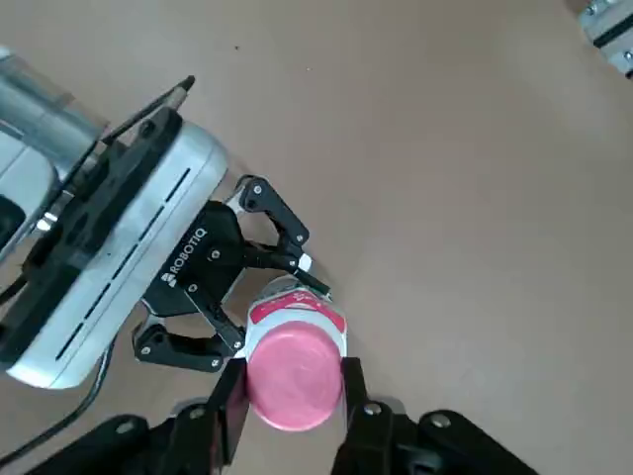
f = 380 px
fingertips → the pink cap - 1.3 cm
